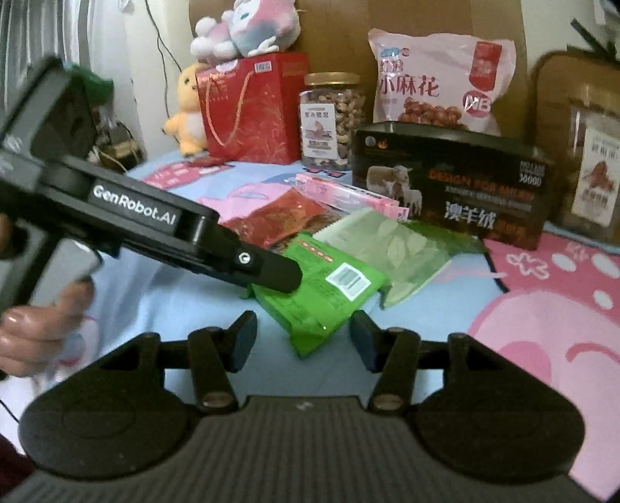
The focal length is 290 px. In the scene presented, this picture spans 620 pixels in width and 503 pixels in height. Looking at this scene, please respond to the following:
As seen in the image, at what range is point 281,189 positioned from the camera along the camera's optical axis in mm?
366

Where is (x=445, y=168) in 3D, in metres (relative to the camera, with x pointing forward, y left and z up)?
(0.225, -0.126, 0.070)

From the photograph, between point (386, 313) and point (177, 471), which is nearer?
point (177, 471)

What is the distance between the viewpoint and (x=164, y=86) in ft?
2.302

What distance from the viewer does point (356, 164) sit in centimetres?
27.7

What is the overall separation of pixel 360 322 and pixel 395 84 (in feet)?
1.252

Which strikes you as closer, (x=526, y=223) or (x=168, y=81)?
(x=526, y=223)

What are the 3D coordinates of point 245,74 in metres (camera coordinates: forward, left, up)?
(0.417, 0.096, 0.294)

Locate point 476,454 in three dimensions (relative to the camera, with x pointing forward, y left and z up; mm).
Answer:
(34, -31, -36)

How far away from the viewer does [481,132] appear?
31.0 centimetres

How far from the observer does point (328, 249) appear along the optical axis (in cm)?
19.1

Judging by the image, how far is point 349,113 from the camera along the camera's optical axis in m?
0.391

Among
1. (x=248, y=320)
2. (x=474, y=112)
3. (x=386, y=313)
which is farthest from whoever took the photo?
(x=474, y=112)

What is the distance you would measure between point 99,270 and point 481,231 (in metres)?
0.377

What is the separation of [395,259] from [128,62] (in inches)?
34.95

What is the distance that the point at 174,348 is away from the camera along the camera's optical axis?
0.084 m

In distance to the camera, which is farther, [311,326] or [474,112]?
[474,112]

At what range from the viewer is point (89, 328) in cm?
17.9

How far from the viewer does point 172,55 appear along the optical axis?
660 millimetres

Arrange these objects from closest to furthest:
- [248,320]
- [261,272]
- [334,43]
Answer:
1. [248,320]
2. [261,272]
3. [334,43]

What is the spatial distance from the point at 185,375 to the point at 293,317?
67mm

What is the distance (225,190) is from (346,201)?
0.589ft

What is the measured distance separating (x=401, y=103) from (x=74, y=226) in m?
0.411
